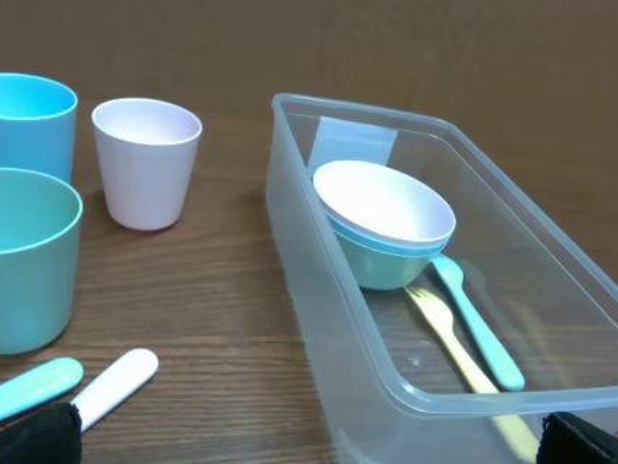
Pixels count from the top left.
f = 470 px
Will the fingertips go beyond the container near column 416, row 438 if the gripper is pushed forward 10 centimeters?
Yes.
If the white cup near column 146, row 129 had to go to where the container near column 416, row 438 is, what would the move be in the camera's left/right, up/down and forward/back directions?
17.8 centimeters right, 18.2 centimeters down, 16.6 centimeters back.
